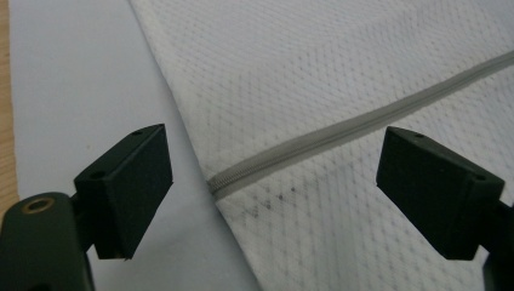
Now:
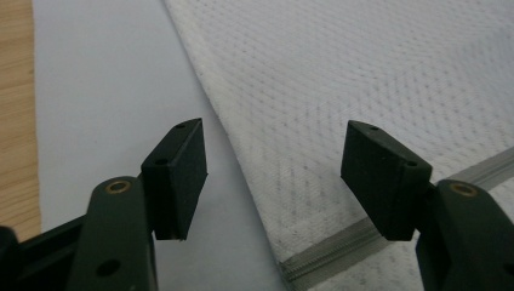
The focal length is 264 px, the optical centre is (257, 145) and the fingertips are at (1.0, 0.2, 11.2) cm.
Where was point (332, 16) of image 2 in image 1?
[271, 3]
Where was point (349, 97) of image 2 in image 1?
[276, 64]
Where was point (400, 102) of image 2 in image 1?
[318, 68]
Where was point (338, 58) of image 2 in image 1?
[272, 36]
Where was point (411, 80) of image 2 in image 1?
[328, 51]
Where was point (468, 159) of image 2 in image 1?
[366, 108]
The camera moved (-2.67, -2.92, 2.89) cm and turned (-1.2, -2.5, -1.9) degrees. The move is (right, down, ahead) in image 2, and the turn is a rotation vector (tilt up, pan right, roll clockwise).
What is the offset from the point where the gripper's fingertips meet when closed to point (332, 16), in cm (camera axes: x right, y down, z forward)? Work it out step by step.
In image 1: (271, 3)
Lens distortion: small
Corrected for the turn = (271, 3) rotated by (1.2, 2.5, 1.9) degrees = (288, -4)
Parallax in x = 288 - 332 = -44 px
Pixels from centre = 288 - 257 = 31 px
Depth = (focal length · move right - pixels from centre · move ahead) / parallax = (264 · (-2.67) - 31 · 2.89) / (-44) = (-704.88 - 89.59) / (-44) = -794.47 / (-44) = 18.1 cm
Right of the camera = (x - centre x) · depth / focal length = (332 - 257) · 18.1 / 264 = 5.1 cm
Down from the camera = (y - centre y) · depth / focal length = (16 - 145) · 18.1 / 264 = -8.8 cm
From the fingertips = (right, down, depth) - fingertips = (5.1, -8.8, 18.1) - (1.0, 0.2, 11.2) = (4.1, -9.0, 6.9) cm
Between the fingers? no
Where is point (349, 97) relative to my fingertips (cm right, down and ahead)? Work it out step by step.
In image 1: (276, 64)
Lens distortion: small
Corrected for the turn = (276, 64) rotated by (1.2, 2.5, 1.9) degrees = (291, 58)
Parallax in x = 291 - 349 = -58 px
Pixels from centre = 291 - 257 = 34 px
Depth = (focal length · move right - pixels from centre · move ahead) / parallax = (264 · (-2.67) - 34 · 2.89) / (-58) = (-704.88 - 98.26) / (-58) = -803.14 / (-58) = 13.8 cm
Right of the camera = (x - centre x) · depth / focal length = (349 - 257) · 13.8 / 264 = 4.8 cm
Down from the camera = (y - centre y) · depth / focal length = (97 - 145) · 13.8 / 264 = -2.5 cm
From the fingertips = (right, down, depth) - fingertips = (4.8, -2.5, 13.8) - (1.0, 0.2, 11.2) = (3.8, -2.7, 2.6) cm
Between the fingers? no
